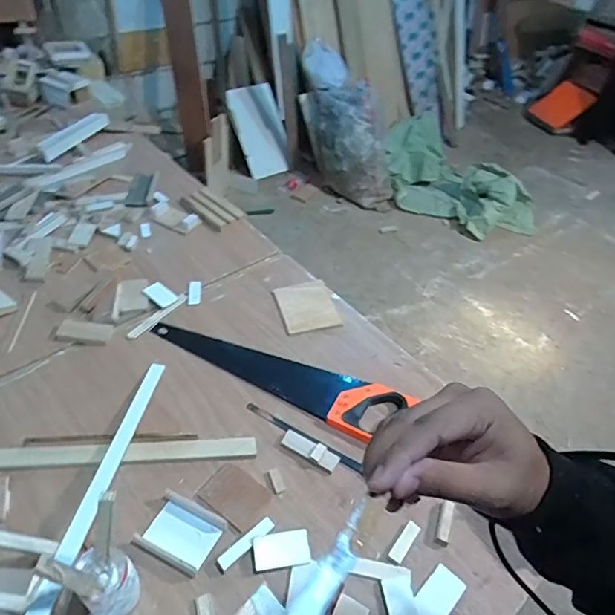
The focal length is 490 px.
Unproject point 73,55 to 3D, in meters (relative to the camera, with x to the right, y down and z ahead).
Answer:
(-0.885, -0.952, 1.855)

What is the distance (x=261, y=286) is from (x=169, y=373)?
0.290 meters

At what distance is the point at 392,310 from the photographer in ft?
6.958

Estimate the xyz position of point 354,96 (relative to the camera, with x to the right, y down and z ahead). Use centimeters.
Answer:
(25.6, -114.1, 266.3)

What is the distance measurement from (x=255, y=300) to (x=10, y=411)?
484 millimetres

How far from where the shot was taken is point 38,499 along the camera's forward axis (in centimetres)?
71.6

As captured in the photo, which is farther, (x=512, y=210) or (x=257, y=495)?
(x=512, y=210)

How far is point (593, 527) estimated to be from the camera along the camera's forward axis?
30.3cm

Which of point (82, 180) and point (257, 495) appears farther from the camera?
point (82, 180)

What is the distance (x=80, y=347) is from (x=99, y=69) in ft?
4.672

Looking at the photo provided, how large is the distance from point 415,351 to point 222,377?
4.104 ft

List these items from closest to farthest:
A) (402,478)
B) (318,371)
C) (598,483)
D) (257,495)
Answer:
(402,478) < (598,483) < (257,495) < (318,371)

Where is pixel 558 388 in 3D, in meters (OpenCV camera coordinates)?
(0.974, 0.315, 1.902)

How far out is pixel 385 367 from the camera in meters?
0.941

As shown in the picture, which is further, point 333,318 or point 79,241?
point 79,241

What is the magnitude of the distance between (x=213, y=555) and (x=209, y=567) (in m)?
0.015

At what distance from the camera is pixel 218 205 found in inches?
49.97

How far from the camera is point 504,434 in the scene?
11.28 inches

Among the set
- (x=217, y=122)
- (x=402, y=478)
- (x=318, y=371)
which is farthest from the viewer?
(x=217, y=122)

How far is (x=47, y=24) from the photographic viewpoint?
2219mm

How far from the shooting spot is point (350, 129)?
2780mm

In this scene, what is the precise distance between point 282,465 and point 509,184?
236.3 cm

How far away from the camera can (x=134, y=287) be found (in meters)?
1.031
